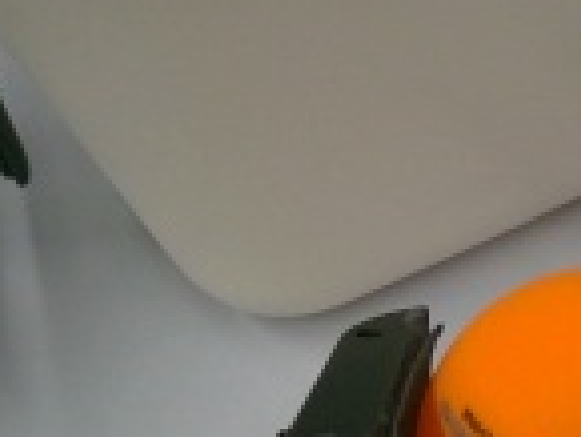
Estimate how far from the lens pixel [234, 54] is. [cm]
~16.4 centimetres
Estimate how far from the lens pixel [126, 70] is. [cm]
~16.7 centimetres
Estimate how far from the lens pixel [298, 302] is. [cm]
~21.6 centimetres
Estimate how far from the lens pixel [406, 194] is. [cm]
~19.7 centimetres
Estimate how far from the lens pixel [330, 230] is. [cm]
~20.0 centimetres
